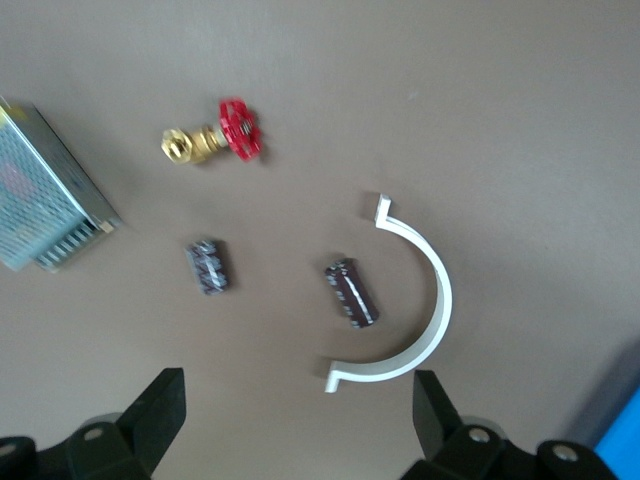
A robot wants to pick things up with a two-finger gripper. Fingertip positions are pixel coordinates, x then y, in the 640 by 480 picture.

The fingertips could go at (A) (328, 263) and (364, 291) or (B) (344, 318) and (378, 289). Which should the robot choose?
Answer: B

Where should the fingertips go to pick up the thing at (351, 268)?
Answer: [[331, 300], [375, 279]]

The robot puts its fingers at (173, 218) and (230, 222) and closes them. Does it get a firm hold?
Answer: No

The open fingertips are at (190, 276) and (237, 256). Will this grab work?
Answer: Yes

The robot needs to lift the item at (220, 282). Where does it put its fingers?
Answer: [[191, 270], [235, 257]]

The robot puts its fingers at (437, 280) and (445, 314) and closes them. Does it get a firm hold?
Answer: No

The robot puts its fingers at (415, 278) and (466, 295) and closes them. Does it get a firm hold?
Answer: Yes

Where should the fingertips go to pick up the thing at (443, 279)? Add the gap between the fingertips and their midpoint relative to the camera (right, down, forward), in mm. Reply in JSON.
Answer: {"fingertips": [[423, 310], [454, 318]], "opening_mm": 31, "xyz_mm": [112, 68, 373]}

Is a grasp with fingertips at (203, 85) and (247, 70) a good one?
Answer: No

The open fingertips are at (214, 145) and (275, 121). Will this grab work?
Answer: Yes

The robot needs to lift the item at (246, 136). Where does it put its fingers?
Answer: [[222, 136], [264, 123]]

